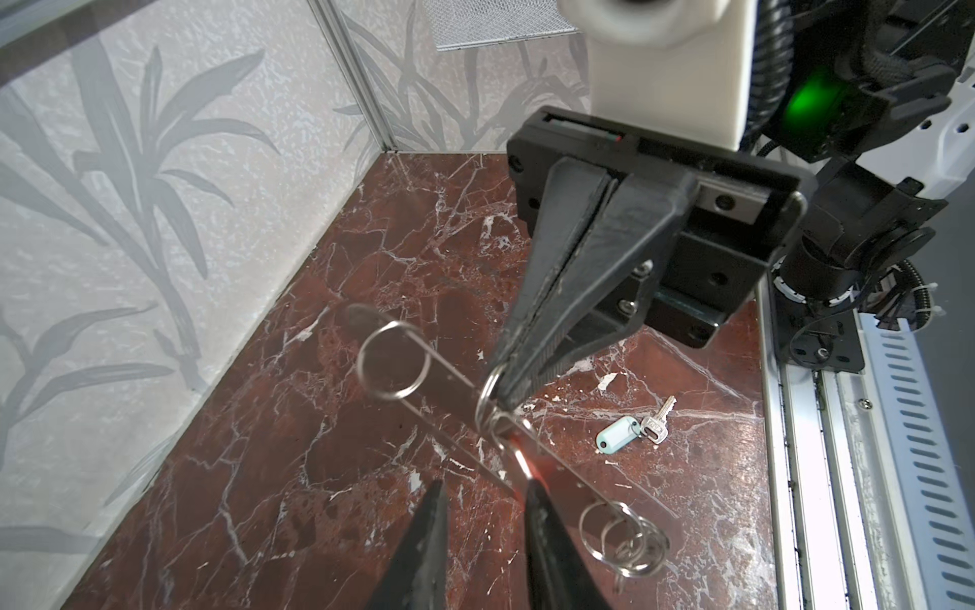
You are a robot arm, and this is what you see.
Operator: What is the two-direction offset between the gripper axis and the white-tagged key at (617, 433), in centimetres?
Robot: It's 14.3 centimetres right and 18.9 centimetres down.
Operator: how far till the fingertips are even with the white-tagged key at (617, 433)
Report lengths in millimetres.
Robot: 203 millimetres or so.
